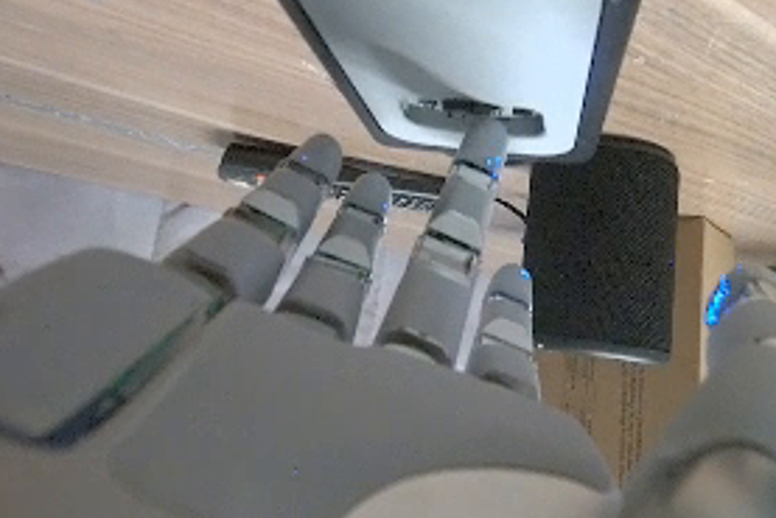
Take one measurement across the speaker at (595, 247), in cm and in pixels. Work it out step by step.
Physical size ≈ 7.4 cm
Opposite edges: (525, 244), (673, 251)
Size in the image = sqrt((673 - 525)^2 + (251 - 244)^2) = 148 px
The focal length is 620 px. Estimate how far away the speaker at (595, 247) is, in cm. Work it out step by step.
Distance from the camera = focal length * physical size / size in the image = 620 * 7.4 / 148 = 31.0 cm
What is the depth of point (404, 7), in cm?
14.2
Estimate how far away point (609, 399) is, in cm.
45.1
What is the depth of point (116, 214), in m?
0.651
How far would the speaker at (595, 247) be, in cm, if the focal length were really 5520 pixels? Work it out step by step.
Distance from the camera = focal length * physical size / size in the image = 5520 * 7.4 / 148 = 276.0 cm
